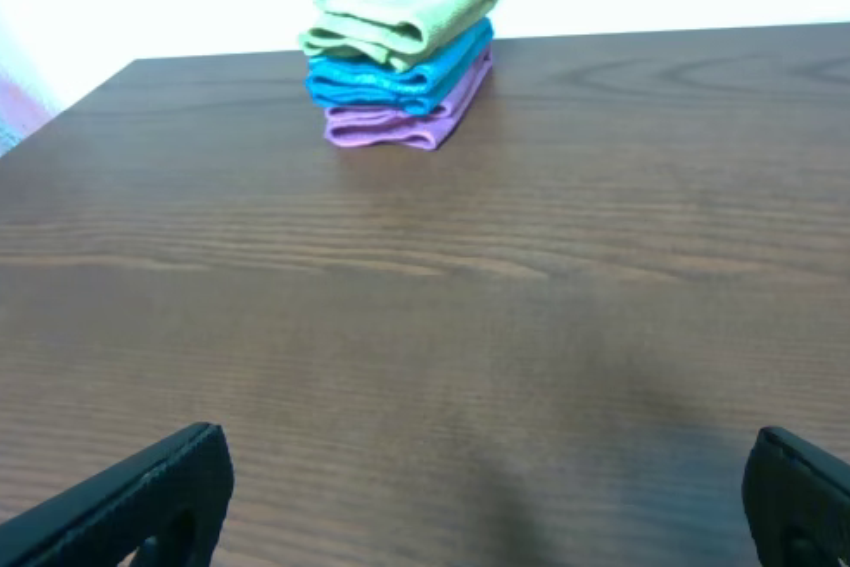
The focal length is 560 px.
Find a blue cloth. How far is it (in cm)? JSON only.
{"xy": [346, 82], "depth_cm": 42.4}
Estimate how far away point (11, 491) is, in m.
0.262
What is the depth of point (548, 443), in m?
0.251
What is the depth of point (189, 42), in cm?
66.9
